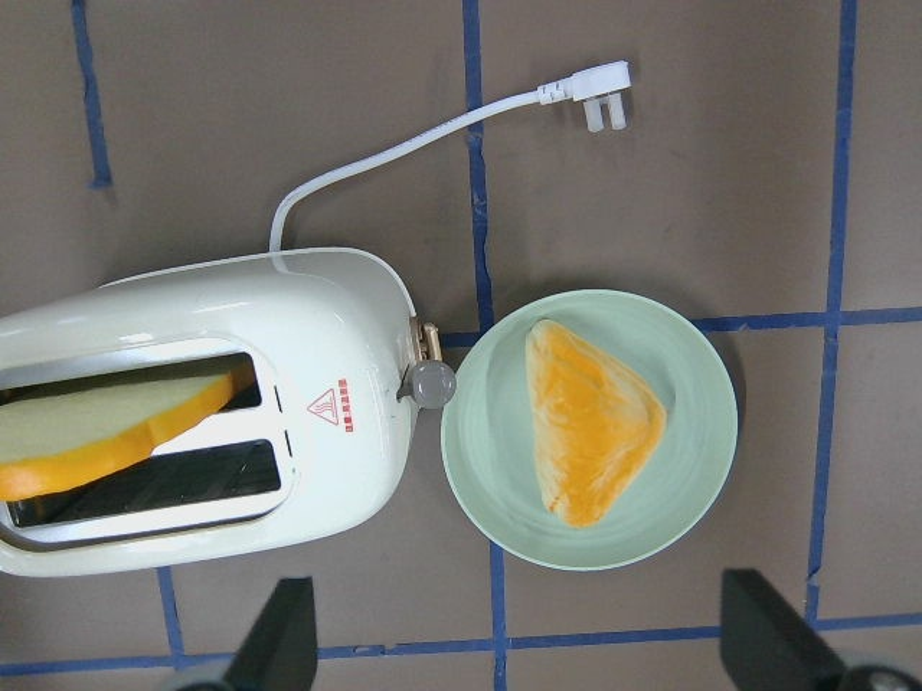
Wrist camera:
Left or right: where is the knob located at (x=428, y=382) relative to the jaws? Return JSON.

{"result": "left"}

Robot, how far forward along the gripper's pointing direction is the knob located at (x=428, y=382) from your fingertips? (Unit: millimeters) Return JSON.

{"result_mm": 166}

